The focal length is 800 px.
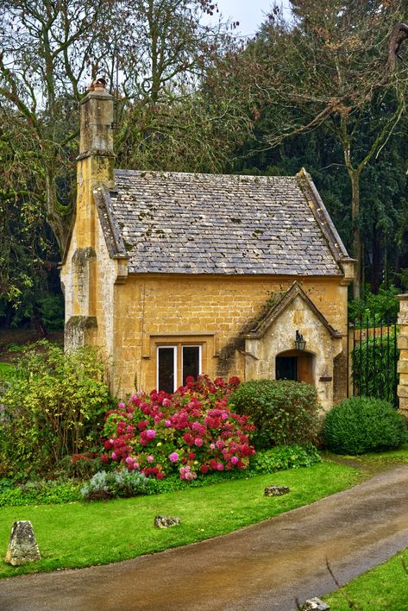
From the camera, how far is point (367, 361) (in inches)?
792

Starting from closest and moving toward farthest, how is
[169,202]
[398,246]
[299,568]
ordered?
[299,568] < [169,202] < [398,246]

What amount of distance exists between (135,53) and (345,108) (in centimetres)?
1745

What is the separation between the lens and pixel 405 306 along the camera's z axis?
18859 millimetres

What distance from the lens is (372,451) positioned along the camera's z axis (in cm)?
1836

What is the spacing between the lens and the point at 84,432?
1794cm

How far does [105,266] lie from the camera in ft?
63.5

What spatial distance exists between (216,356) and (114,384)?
102 inches

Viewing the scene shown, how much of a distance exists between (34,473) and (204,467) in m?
3.70

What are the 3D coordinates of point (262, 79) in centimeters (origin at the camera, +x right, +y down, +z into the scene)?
(235, -906, 3216)

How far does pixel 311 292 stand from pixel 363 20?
1913 centimetres

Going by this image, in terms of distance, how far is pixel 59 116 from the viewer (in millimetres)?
30094

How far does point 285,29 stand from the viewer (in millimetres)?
37312

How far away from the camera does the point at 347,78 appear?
1299 inches

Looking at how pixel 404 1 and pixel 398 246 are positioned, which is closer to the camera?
pixel 404 1

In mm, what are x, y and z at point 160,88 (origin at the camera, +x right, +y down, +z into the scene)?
(-1614, -8121, 29984)

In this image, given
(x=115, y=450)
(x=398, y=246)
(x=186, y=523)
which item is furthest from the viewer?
(x=398, y=246)

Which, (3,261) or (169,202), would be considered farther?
(3,261)

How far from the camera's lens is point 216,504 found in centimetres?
1445

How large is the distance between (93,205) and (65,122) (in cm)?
1314

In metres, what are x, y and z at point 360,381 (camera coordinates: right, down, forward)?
(3.98, 1.94, 20.41)

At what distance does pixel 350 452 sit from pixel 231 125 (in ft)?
51.3

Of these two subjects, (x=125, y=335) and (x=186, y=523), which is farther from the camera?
(x=125, y=335)
